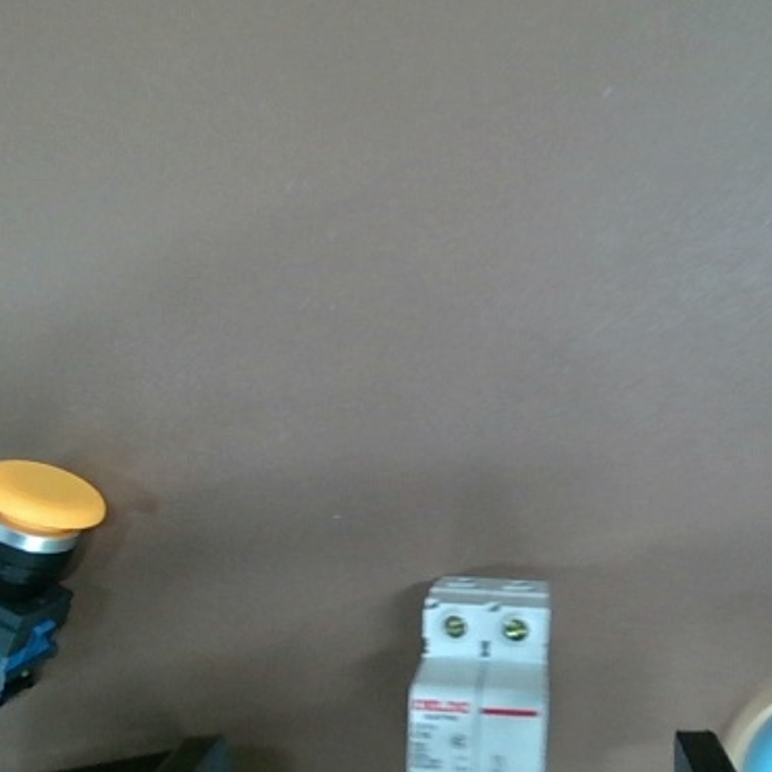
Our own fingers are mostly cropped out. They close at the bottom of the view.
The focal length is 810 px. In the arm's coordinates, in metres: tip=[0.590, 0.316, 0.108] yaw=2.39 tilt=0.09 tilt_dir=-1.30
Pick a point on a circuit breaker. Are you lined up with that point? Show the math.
Circuit breaker: pixel (479, 716)
Going straight down, the gripper lands at: (481, 653)
Gap right in the picture ≈ 0.001 m
Gap up in the picture ≈ -0.011 m
Picture right, in the arm's axes = (cos(yaw), sin(yaw)) = (cos(2.39), sin(2.39)) = (-0.731, 0.683)
Picture up, in the arm's axes = (-sin(yaw), cos(yaw)) = (-0.683, -0.731)
Move = gap right × picture right + gap up × picture up = 0.001 × (-0.731, 0.683) + (-0.011) × (-0.683, -0.731) = (0.007, 0.009) m
Goal = tip + move = (0.590, 0.316) + (0.007, 0.009) = (0.597, 0.325) m
Length of the move = √(0.007² + 0.009²) = 0.011 m
Lined up (within 0.02 m)? 0.011 < 0.02, so yes
